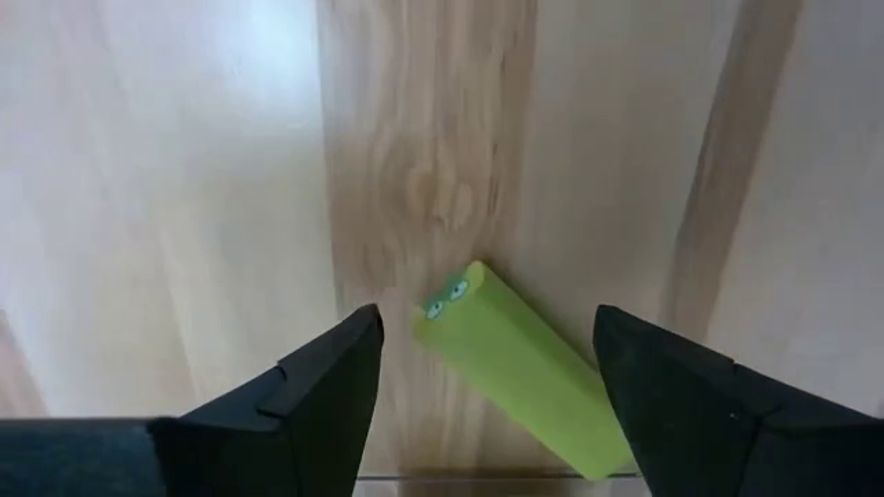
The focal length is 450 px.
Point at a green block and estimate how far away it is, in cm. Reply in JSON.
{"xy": [479, 329], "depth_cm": 11.3}
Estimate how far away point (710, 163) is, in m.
0.107
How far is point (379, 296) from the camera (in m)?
0.119
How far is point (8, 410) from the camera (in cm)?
13.0
